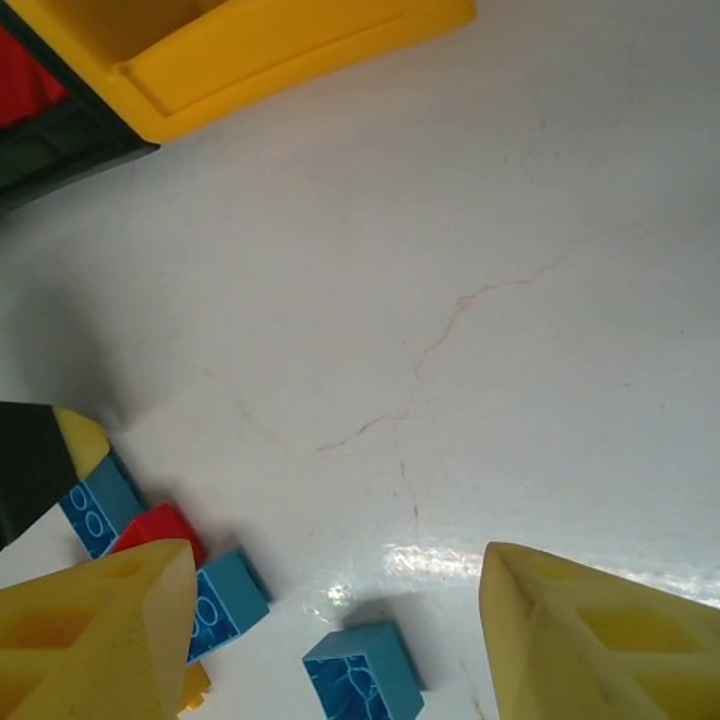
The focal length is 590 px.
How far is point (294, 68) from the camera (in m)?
0.168
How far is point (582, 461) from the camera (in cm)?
17.2
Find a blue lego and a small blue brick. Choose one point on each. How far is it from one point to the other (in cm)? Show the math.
Blue lego: pixel (360, 674), depth ≈ 21.9 cm
Small blue brick: pixel (231, 600), depth ≈ 24.3 cm
Gap in the image plane ≈ 5.5 cm
Depth gap = 24.3 - 21.9 = 2.4 cm
Total distance = √(gap in the image plane² + depth gap²) = √(5.5² + 2.4²) = 6.0 cm
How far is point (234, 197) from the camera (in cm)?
23.0
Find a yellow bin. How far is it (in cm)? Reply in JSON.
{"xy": [174, 63], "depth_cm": 17.7}
